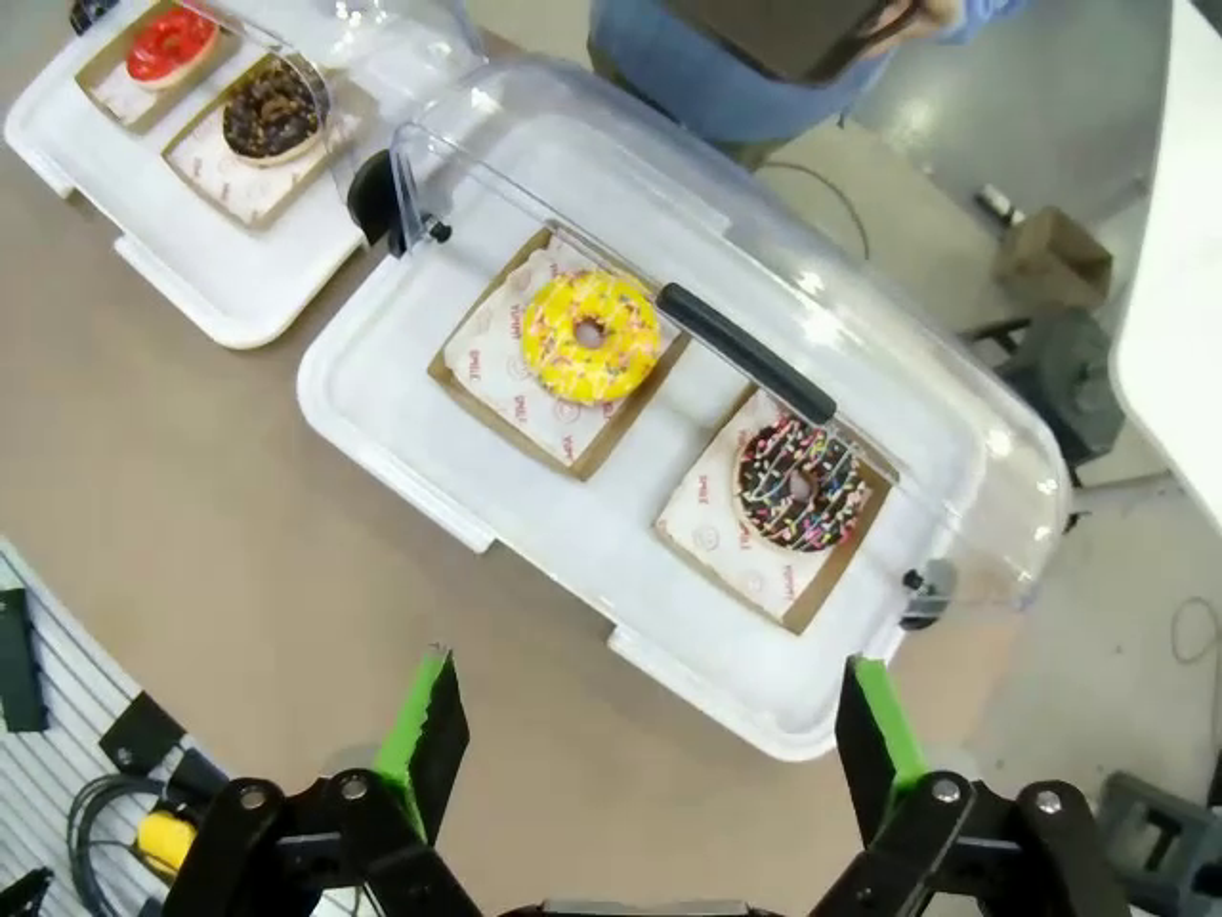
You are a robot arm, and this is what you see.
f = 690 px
If the yellow donut near (592, 335) were pushed sideways until it fit snugly against the chocolate donut near (799, 488), which way would it travel in the photo, right or left? Right.
If every pixel's x were replaced by width minus x, which side would the red donut near (172, 46) land on, right or left? Right.
Would the yellow donut near (592, 335) have to move rightward in the image to sit directly above or below the chocolate donut near (799, 488)? Yes.
Is the red donut near (172, 46) lost if only the right half of the frame is kept? Yes.
If the items were listed from top to bottom as they appear in the image, would the yellow donut near (592, 335) come after the red donut near (172, 46)? Yes.
